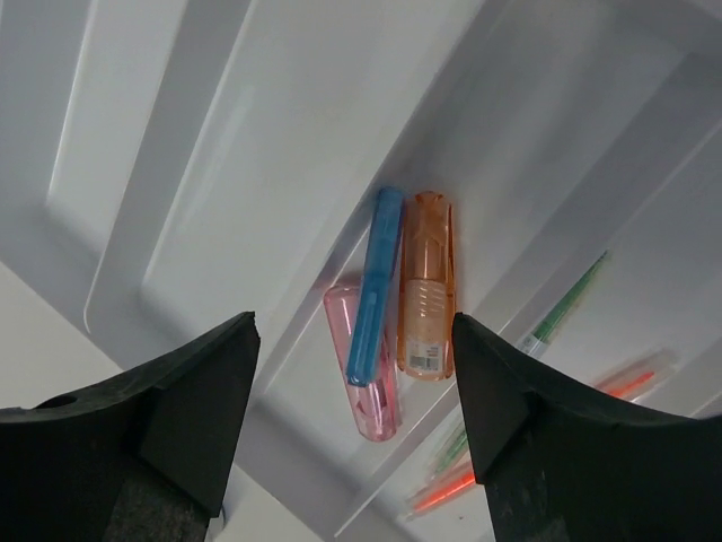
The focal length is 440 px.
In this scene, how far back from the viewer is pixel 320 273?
0.224 meters

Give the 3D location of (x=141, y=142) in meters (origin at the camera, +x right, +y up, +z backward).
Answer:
(-0.106, 0.058, -0.203)

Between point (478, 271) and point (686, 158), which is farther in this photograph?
point (478, 271)

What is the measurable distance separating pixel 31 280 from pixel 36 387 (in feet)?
0.480

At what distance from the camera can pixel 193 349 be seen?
0.353 feet

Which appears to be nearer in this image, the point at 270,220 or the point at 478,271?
the point at 478,271

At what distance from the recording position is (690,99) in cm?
15.2

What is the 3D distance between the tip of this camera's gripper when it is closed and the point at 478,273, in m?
0.072

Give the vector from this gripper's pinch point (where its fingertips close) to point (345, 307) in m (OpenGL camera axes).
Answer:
(-0.006, 0.000, -0.067)

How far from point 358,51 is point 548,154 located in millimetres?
91

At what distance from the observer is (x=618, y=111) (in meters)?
0.161

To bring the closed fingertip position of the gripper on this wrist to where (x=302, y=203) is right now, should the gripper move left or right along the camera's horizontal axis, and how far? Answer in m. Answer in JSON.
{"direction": "left", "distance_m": 0.028}

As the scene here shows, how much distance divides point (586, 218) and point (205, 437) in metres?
0.154

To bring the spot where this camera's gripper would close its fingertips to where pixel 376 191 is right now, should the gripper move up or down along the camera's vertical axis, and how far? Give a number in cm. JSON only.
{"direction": "up", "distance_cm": 5.4}

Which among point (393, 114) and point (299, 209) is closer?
point (393, 114)

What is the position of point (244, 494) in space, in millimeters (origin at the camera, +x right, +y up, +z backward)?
(-84, -150, -292)

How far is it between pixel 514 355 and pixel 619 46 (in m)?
0.124

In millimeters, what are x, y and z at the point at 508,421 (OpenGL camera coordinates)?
(28, -32, -91)

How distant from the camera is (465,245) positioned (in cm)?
19.4

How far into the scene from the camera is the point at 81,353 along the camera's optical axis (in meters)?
0.318

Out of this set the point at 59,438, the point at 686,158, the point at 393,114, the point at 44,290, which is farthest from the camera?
the point at 44,290

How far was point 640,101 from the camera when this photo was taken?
6.21 inches

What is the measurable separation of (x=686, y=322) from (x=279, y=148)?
190 millimetres

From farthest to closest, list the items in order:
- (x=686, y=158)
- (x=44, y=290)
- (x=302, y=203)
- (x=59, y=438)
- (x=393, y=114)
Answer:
(x=44, y=290), (x=302, y=203), (x=393, y=114), (x=686, y=158), (x=59, y=438)

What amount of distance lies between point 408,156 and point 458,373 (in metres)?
0.098

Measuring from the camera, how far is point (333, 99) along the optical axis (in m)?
0.199

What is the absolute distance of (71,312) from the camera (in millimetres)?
253
